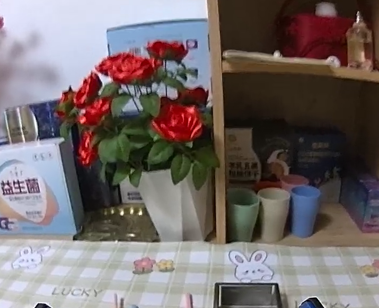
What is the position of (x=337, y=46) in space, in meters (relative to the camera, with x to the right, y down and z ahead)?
(0.338, -0.263, 0.678)

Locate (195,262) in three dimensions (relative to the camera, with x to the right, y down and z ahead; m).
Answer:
(0.011, 0.198, 0.582)

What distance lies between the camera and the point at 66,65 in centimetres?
94.5

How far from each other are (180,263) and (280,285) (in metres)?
0.190

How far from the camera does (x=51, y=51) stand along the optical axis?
93.7cm

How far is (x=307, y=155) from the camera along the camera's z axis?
844mm

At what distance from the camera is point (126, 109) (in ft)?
1.921

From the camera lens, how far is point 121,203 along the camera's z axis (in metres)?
0.923

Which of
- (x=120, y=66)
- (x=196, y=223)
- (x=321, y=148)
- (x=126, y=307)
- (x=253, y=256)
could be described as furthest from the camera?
(x=321, y=148)

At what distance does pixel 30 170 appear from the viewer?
724 mm

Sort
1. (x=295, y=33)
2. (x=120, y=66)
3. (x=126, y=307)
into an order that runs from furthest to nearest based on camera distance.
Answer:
1. (x=295, y=33)
2. (x=120, y=66)
3. (x=126, y=307)

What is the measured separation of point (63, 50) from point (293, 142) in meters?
0.716

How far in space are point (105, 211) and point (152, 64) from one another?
19.45 inches

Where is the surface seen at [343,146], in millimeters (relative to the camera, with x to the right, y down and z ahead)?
(423, -36, 837)

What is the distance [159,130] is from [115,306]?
0.938ft

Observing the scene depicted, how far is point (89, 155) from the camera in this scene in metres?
0.598

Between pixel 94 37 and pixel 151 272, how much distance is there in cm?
70.6

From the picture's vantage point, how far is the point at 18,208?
75.4 cm

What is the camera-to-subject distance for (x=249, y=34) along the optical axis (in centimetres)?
83.9

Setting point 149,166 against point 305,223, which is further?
point 305,223

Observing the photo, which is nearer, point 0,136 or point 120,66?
point 120,66

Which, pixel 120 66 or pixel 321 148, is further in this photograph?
pixel 321 148

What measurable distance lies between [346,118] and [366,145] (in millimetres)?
100
